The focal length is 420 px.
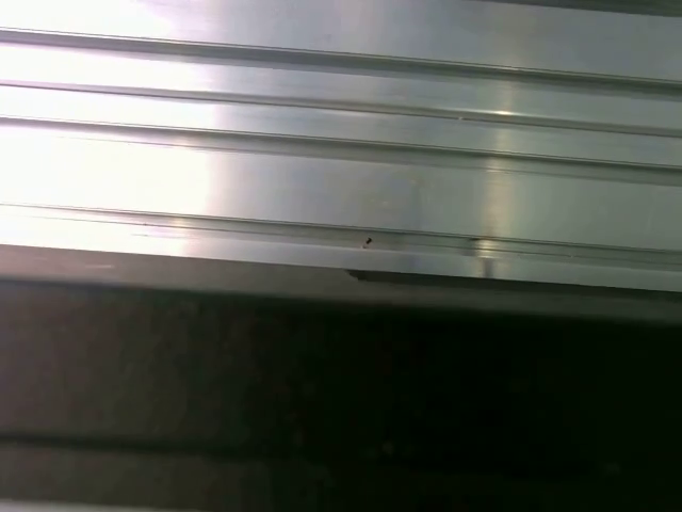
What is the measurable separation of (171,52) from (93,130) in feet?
0.160

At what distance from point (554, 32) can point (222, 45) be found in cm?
14.1

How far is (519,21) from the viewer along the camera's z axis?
17.6 centimetres

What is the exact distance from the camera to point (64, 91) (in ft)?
0.599

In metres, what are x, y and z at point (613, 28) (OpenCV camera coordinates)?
(0.114, -0.098, 0.175)

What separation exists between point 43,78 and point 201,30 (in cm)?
7.3

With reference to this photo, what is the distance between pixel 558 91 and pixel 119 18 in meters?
0.191

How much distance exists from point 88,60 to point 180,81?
0.041 meters

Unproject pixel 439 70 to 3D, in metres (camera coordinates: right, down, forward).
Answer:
(0.043, -0.081, 0.179)

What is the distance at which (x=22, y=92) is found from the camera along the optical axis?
182mm

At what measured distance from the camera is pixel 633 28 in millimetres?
174

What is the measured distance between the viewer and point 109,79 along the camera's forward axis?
18.2 cm

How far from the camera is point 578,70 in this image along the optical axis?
17.7 centimetres

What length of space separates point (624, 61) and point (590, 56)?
0.048ft

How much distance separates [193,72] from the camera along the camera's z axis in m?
0.181

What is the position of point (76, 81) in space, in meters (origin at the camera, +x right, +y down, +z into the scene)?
(-0.115, -0.079, 0.182)

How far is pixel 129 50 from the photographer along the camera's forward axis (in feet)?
0.594

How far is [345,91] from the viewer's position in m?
0.181
